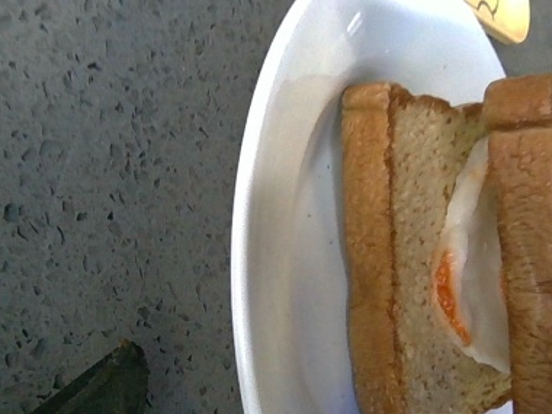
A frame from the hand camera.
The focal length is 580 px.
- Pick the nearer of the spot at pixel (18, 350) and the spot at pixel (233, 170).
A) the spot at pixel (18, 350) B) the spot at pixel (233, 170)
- A
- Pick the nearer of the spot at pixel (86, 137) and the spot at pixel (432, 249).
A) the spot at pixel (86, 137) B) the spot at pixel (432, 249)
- A
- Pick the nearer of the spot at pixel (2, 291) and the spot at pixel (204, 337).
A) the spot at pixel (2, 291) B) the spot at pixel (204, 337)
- A
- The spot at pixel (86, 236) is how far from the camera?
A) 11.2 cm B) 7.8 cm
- A
